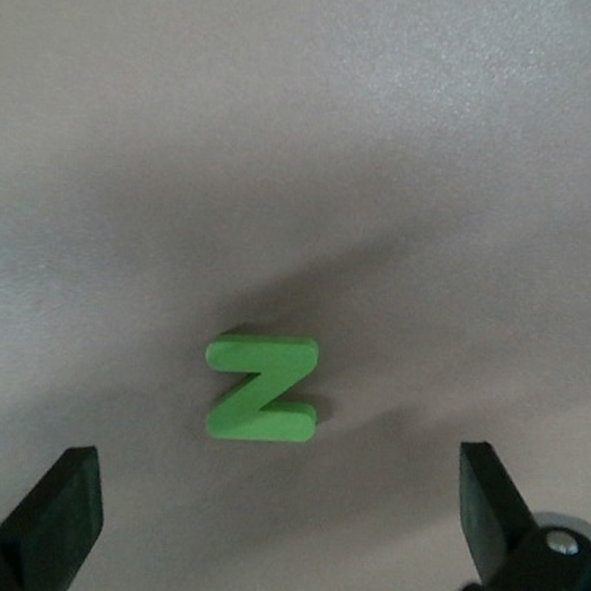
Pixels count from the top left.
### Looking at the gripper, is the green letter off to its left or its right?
left

